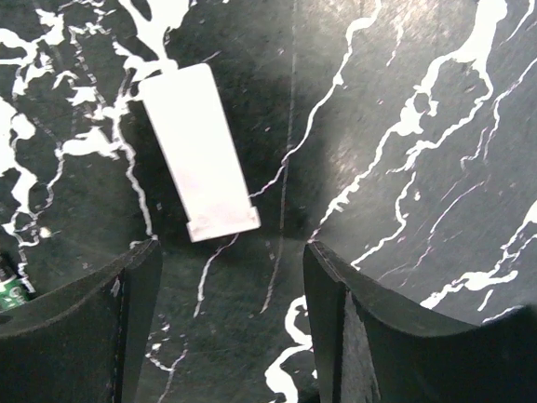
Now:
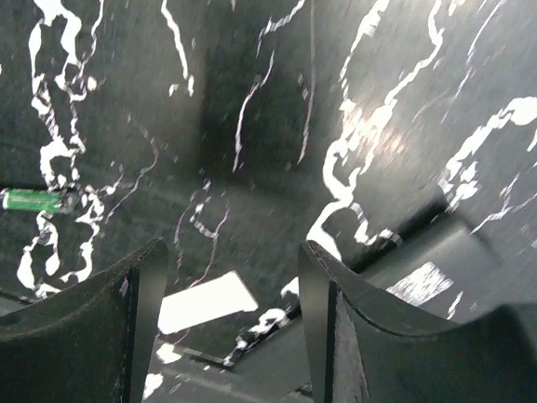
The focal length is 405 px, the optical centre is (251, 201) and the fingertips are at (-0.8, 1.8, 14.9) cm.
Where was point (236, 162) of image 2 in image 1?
[198, 310]
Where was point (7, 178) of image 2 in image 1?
out of view
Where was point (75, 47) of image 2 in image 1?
[29, 199]
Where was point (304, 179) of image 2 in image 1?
[266, 325]
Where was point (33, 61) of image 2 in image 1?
out of view
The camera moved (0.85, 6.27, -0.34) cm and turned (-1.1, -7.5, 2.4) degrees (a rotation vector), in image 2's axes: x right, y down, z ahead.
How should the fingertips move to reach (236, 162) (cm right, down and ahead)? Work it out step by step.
In image 1: (198, 310)
Lens distortion: small
Without the rotation = (198, 310) rotated by (1.1, 7.5, -2.4) degrees = (256, 302)
Disparity in y = 302 - 162 = 140 px
Pixels from centre = 302 - 201 = 101 px
Depth = (focal length * move down - pixels from centre * move ahead) / disparity = (405 * 6.27 - 101 * (-0.34)) / 140 = (2539.35 - (-34.34)) / 140 = 2573.69 / 140 = 18.4 cm
Right of the camera = (x - centre x) * depth / focal length = (236 - 251) * 18.4 / 405 = -0.7 cm
Down from the camera = (y - centre y) * depth / focal length = (162 - 201) * 18.4 / 405 = -1.8 cm
From the fingertips = (right, down, depth) - fingertips = (-0.7, -1.8, 18.4) - (-0.8, 1.8, 14.9) = (0.1, -3.6, 3.5) cm
If I closed now, would that point be between the fingertips? no
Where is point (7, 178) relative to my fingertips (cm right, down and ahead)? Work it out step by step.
In image 1: out of view, so can't triangulate
Estimated depth: about 20.1 cm
Right of the camera = (x - centre x) * depth / focal length = (7 - 251) * 20.1 / 405 = -12.1 cm
Down from the camera = (y - centre y) * depth / focal length = (178 - 201) * 20.1 / 405 = -1.1 cm
From the fingertips = (right, down, depth) - fingertips = (-12.1, -1.1, 20.1) - (-0.8, 1.8, 14.9) = (-11.3, -2.9, 5.2) cm
If I closed now, would that point be between the fingertips? no
